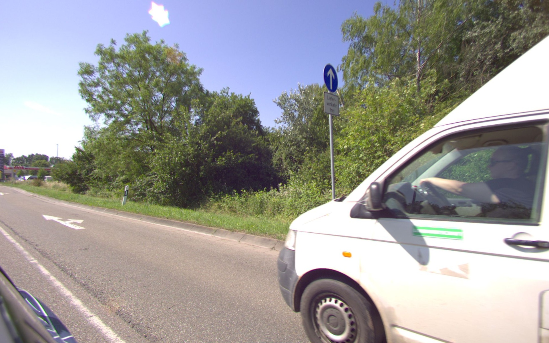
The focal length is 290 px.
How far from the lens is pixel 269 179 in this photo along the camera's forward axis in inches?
754

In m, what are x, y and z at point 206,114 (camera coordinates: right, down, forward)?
(-3.38, -2.92, 15.23)

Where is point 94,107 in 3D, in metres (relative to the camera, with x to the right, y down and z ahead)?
(-9.55, -3.31, 15.50)

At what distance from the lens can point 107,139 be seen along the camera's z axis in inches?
617

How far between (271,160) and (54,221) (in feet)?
41.4

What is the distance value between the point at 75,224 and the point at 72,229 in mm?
1104

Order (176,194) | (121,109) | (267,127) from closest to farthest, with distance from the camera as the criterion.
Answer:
(176,194), (121,109), (267,127)

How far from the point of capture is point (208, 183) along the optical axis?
14.9 meters

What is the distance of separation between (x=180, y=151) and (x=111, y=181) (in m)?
13.8

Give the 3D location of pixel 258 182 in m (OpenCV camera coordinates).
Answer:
(-0.81, 0.84, 20.23)

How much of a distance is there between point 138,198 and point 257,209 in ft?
30.0

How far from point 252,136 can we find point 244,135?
170cm

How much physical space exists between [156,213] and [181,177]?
4042 millimetres

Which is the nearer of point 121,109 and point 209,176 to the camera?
point 209,176

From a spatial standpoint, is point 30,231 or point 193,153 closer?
point 30,231

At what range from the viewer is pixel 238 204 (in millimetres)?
11709

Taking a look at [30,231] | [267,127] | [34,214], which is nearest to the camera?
[30,231]

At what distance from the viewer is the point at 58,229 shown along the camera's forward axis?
8.18m

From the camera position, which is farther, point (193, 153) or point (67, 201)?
point (67, 201)

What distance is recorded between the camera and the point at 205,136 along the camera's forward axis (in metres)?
15.4

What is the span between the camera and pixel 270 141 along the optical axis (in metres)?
21.7

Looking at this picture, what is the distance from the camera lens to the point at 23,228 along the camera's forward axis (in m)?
8.31

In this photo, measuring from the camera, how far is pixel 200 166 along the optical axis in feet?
49.1
